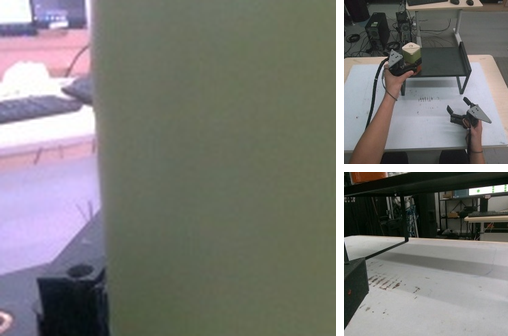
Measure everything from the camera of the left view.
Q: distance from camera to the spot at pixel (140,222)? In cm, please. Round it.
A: 6cm
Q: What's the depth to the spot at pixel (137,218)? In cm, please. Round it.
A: 6cm
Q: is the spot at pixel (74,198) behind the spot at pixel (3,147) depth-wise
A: yes
